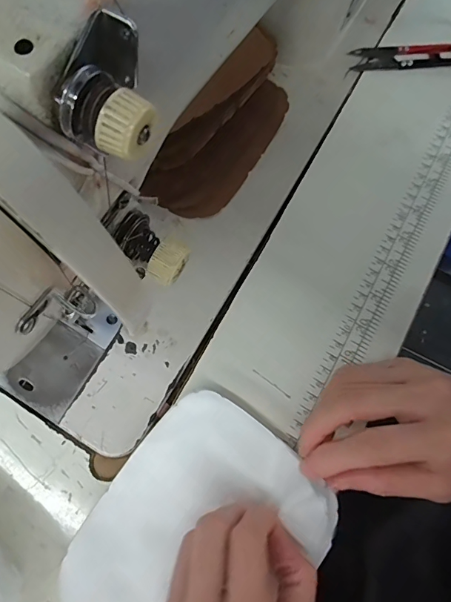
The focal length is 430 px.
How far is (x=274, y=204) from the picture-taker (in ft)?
1.05

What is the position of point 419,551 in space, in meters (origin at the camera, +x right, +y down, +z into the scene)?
(0.126, 0.164, 0.307)

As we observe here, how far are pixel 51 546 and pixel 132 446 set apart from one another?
71 mm

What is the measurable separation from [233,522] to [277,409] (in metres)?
0.08

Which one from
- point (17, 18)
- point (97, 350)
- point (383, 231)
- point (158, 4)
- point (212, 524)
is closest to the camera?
point (17, 18)

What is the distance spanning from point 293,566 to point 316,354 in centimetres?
12.1

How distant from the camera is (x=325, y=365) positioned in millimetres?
293

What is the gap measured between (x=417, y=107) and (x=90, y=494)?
0.37 metres

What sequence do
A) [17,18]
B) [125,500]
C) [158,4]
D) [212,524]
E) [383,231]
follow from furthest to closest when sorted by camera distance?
[383,231] > [125,500] > [212,524] > [158,4] > [17,18]

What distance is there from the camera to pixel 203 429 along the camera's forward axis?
260 mm

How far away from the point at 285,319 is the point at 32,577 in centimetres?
21.7

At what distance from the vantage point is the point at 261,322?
0.29 metres

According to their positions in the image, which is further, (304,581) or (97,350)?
(97,350)

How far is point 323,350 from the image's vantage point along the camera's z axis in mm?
296

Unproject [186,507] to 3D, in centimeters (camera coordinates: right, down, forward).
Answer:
(-2.3, 11.6, 25.1)

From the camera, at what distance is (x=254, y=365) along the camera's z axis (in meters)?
0.29

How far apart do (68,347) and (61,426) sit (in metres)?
0.05

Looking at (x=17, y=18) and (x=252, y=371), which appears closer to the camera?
(x=17, y=18)

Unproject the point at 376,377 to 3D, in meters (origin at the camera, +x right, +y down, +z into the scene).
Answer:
(0.081, 0.041, 0.243)

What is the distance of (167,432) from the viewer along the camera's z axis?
25.9 centimetres

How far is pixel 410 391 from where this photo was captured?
23.6cm

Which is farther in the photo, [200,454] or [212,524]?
[200,454]

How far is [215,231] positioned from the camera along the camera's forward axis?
0.31 metres
